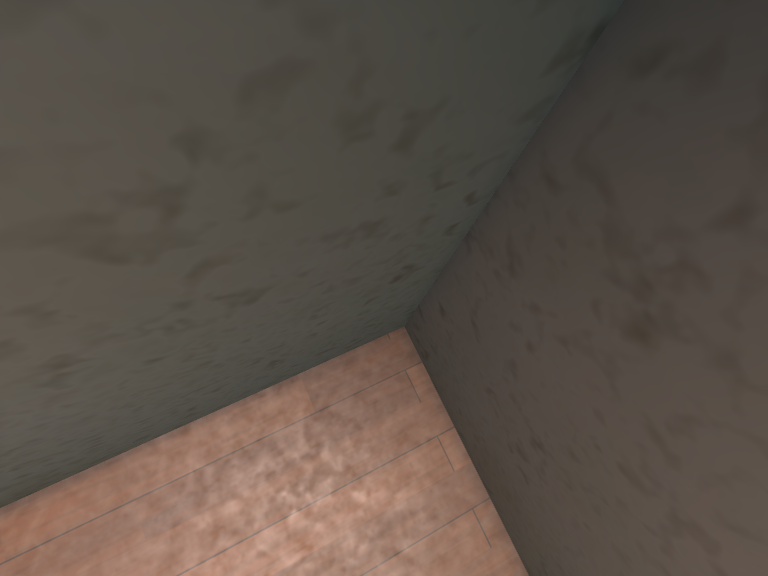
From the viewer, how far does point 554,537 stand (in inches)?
37.46

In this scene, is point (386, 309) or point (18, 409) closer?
point (18, 409)

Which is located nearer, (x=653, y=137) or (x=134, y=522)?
(x=653, y=137)

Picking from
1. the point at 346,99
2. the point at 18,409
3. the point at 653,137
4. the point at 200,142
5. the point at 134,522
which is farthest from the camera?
the point at 134,522

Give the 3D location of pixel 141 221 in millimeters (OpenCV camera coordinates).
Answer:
(-202, -55, 337)

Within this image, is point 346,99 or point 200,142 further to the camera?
point 346,99

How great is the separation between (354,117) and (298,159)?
0.200 ft

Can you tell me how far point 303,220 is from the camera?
455mm

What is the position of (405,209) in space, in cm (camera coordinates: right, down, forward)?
(2.9, -10.7, 55.2)

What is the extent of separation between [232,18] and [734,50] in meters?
0.355

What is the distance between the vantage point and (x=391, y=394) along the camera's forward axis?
4.507 ft

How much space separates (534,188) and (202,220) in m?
0.425

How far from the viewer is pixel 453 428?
53.57 inches

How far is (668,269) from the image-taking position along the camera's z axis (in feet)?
1.378

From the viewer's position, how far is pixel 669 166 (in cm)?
37.9

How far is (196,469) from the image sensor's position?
1.230 metres

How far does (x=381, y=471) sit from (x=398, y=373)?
315mm

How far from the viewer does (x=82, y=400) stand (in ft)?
2.155

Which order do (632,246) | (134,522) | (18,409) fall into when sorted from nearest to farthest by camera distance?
1. (632,246)
2. (18,409)
3. (134,522)

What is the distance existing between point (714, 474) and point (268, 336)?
2.321 ft

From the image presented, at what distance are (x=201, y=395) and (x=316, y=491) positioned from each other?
19.68 inches

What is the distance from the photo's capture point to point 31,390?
21.11 inches

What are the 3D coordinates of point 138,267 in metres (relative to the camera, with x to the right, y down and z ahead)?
(-0.239, -0.020, 0.394)
